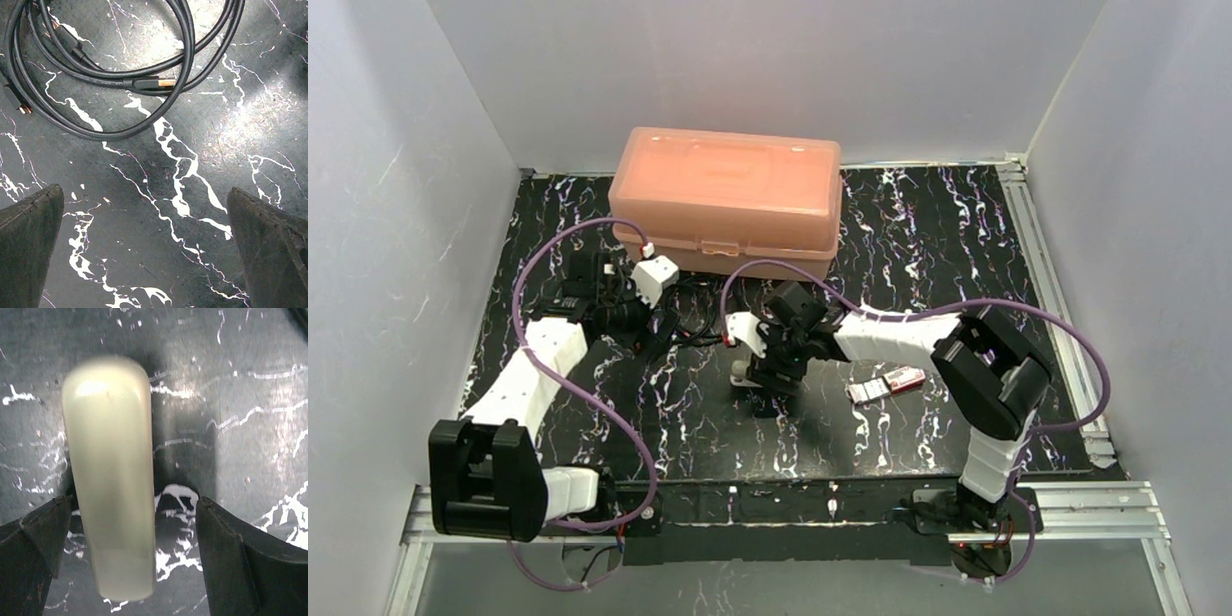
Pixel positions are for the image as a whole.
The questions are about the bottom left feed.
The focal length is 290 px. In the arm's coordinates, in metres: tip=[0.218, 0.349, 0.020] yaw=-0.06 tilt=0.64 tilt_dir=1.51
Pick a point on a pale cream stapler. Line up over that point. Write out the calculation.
Pale cream stapler: pixel (109, 472)
Going straight down, the gripper lands at: (130, 501)
Error right in the picture ~ -0.006 m
Error up in the picture ~ 0.024 m
Picture right, in the arm's axes = (cos(yaw), sin(yaw)) = (cos(-0.06), sin(-0.06)) = (0.998, -0.060)
Picture up, in the arm's axes = (-sin(yaw), cos(yaw)) = (0.060, 0.998)
Move = error right * picture right + error up * picture up = -0.006 * (0.998, -0.060) + 0.024 * (0.060, 0.998) = (-0.005, 0.024) m
Target = tip + move = (0.218, 0.349) + (-0.005, 0.024) = (0.213, 0.373) m
Distance to move = sqrt((-0.005)**2 + 0.024**2) = 0.025 m
Lined up to begin with (within 0.02 m)? 0.025 >= 0.02, so no
